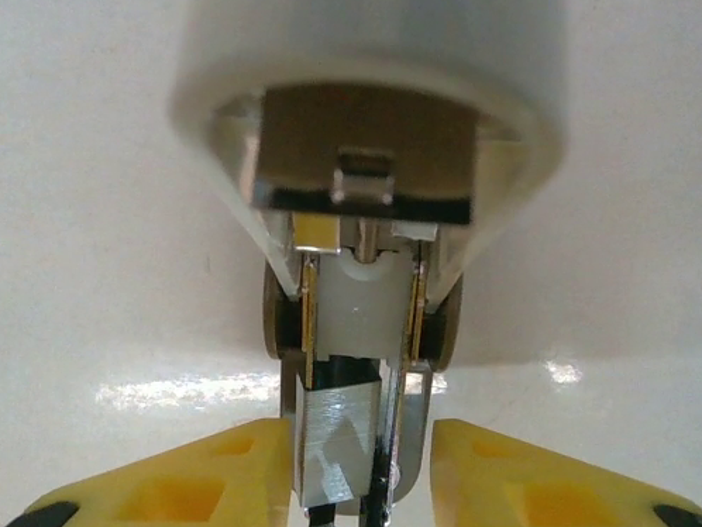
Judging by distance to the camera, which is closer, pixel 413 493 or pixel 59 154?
pixel 59 154

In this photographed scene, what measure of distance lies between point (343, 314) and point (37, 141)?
0.06m

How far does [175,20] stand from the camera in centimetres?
8.6

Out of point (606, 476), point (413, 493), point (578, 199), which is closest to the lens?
point (606, 476)

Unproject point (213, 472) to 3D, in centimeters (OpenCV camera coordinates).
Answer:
(-1.8, 2.7, 7.2)

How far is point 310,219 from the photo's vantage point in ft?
0.24

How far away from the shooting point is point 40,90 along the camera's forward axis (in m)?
0.09

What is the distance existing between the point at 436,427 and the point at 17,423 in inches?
3.49

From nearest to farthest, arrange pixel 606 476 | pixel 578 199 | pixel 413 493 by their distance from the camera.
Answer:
1. pixel 606 476
2. pixel 578 199
3. pixel 413 493

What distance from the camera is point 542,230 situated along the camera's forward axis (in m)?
0.10

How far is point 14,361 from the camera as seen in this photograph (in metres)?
0.11

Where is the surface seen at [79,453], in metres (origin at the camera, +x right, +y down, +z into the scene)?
(-0.058, 0.040, 0.119)

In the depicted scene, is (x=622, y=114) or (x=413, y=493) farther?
(x=413, y=493)

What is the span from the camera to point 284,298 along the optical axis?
3.32 inches

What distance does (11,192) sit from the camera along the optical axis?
0.321ft

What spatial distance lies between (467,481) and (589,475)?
0.02 metres

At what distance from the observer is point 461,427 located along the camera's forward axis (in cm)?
8.6

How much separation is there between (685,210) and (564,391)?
1.56 inches

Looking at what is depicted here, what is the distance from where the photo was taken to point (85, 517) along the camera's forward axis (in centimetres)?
6.2

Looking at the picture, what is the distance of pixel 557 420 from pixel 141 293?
8.4 cm

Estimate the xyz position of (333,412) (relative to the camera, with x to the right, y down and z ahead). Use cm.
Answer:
(-0.3, 2.3, 8.8)

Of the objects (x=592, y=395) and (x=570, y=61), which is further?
(x=592, y=395)
